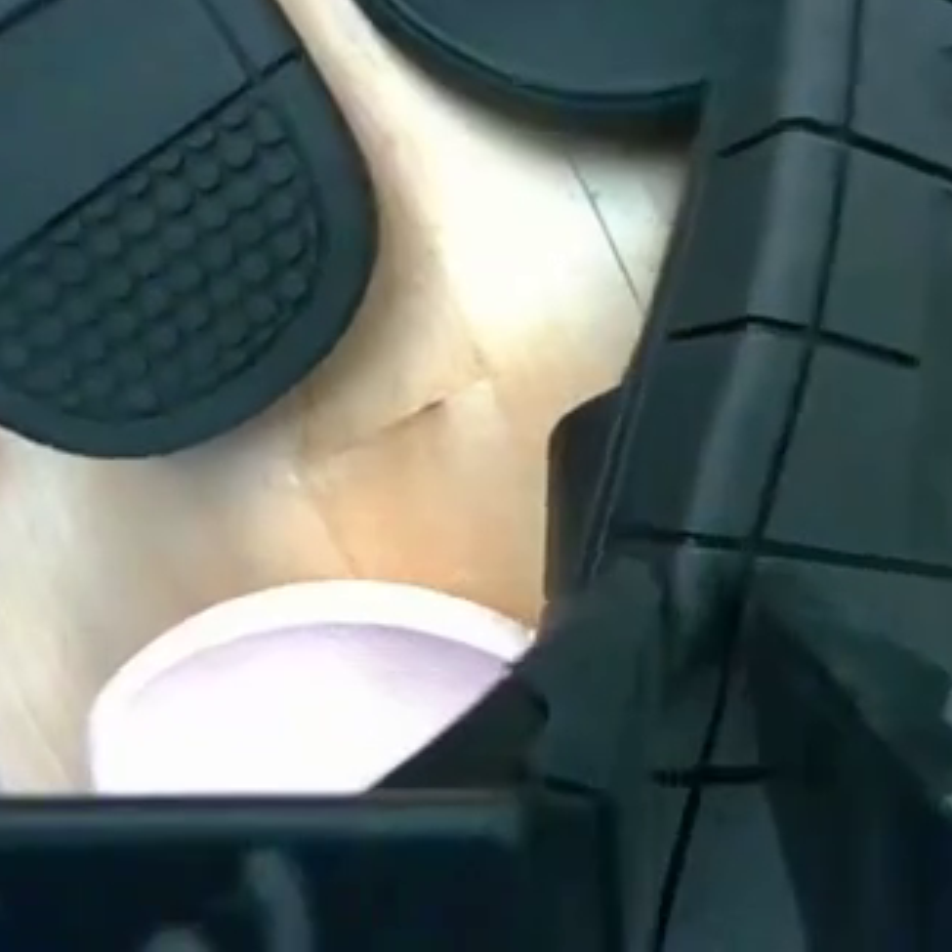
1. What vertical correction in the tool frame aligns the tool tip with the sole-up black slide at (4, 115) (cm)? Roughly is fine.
5 cm up.
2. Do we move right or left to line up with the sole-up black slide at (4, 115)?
Left.
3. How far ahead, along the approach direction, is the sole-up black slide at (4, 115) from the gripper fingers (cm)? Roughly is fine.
About 6 cm.
